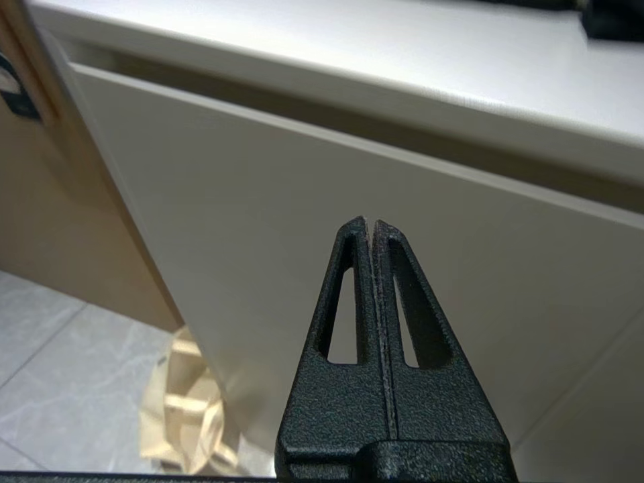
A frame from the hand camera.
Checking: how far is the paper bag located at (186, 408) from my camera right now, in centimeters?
89.0 cm.

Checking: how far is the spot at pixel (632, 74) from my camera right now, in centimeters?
25.5 cm.

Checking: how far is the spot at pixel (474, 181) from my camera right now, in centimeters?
29.9 cm.

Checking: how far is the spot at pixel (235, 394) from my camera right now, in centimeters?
91.1 cm.

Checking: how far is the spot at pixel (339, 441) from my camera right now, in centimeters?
6.8 cm.

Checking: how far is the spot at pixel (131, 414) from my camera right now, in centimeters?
102.0 cm.

